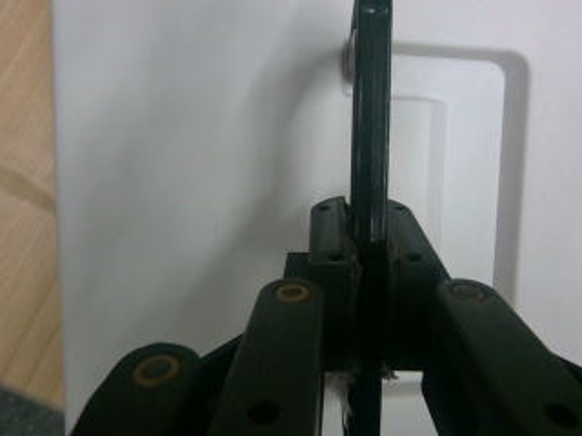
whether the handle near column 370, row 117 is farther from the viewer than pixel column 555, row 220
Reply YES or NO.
NO.

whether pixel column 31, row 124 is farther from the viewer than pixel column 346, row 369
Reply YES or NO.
YES.

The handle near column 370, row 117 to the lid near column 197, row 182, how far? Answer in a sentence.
Between the handle near column 370, row 117 and the lid near column 197, row 182, the distance is 10.4 cm.

